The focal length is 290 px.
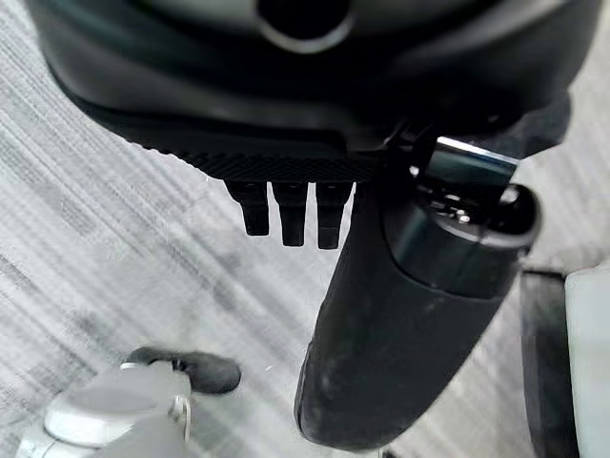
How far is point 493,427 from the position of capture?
668mm

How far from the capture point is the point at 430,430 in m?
0.615

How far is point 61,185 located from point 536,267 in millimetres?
1064

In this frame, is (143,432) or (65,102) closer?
(143,432)

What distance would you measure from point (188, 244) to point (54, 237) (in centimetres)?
19.8

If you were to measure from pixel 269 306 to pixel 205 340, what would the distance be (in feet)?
0.402

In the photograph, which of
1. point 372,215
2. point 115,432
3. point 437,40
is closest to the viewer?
point 437,40

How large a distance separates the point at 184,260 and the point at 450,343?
1.685ft

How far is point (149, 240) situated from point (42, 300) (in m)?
0.176

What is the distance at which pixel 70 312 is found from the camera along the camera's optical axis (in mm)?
453

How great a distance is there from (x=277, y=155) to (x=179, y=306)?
509mm

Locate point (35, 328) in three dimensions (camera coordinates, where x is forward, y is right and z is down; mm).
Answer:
(438, -440, 137)

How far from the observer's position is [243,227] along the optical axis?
1.760 ft

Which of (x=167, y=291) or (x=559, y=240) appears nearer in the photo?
(x=167, y=291)

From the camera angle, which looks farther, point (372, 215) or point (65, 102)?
point (65, 102)

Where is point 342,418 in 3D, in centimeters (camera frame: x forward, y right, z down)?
(8.3, 0.7, 5.1)

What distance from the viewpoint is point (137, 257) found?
485 millimetres

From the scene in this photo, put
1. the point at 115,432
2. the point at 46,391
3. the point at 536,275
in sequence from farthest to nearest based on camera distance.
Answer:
the point at 536,275, the point at 46,391, the point at 115,432

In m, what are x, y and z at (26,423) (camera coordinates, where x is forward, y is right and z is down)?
(0.420, -0.446, 0.278)

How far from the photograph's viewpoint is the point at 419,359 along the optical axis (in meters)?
0.067

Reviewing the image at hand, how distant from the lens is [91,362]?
17.91 inches

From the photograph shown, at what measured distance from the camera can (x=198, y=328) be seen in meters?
0.501

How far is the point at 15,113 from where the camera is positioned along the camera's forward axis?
17.45 inches
